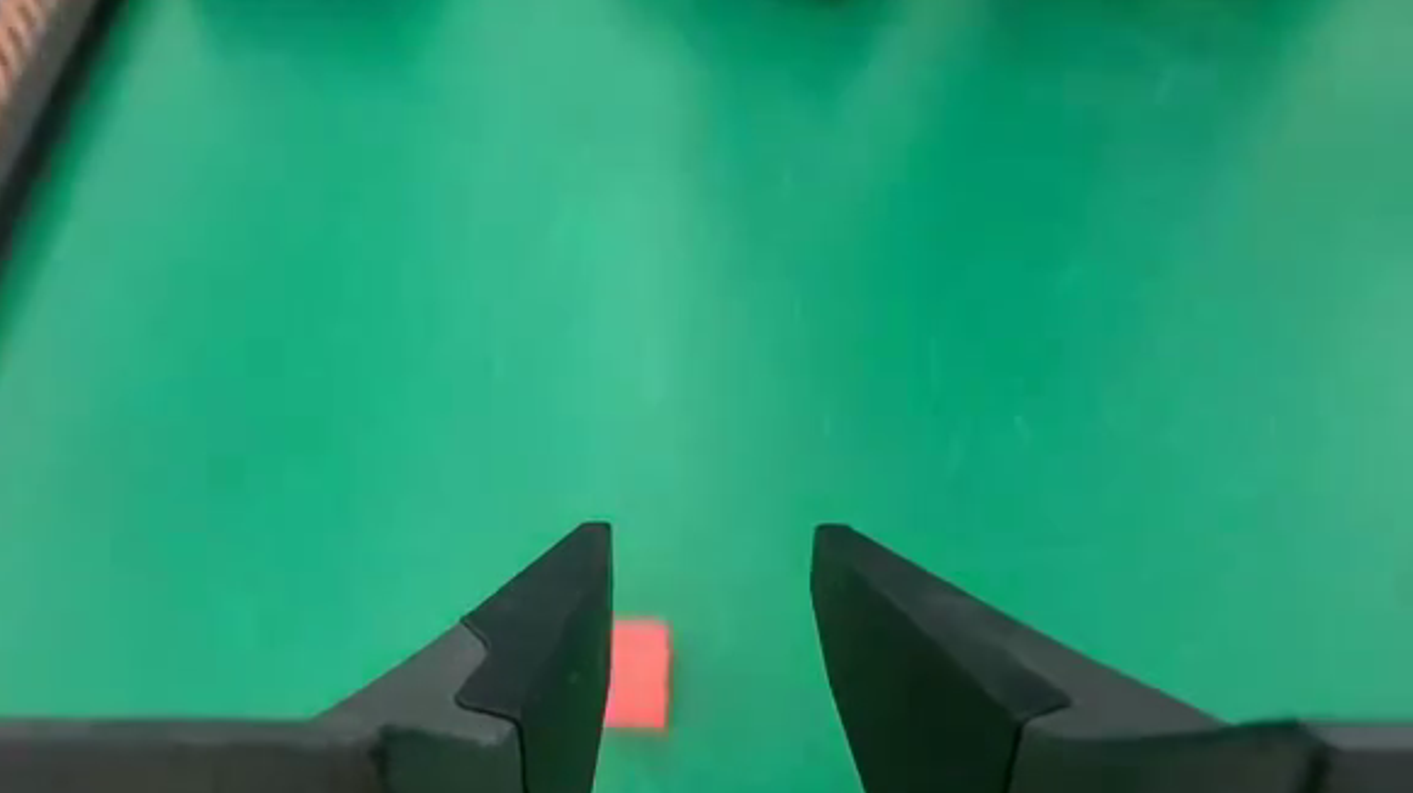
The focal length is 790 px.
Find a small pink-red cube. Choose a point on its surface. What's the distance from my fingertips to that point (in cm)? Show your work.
Where the fingertips would meet: at (714, 571), depth ~ 11.0 cm
Small pink-red cube: at (635, 677), depth ~ 25.5 cm
Ahead = object depth - fingertip depth = 25.5 - 11.0 = 14.5 cm
Right of the fingertips ~ -1.2 cm
Down from the fingertips ~ 6.0 cm
Distance = sqrt(ahead**2 + right**2 + down**2) = sqrt(14.5**2 + (-1.2)**2 + 6.0**2) = 15.7 cm
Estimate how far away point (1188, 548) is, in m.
0.289
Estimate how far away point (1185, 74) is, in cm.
38.0
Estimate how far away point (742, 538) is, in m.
0.298
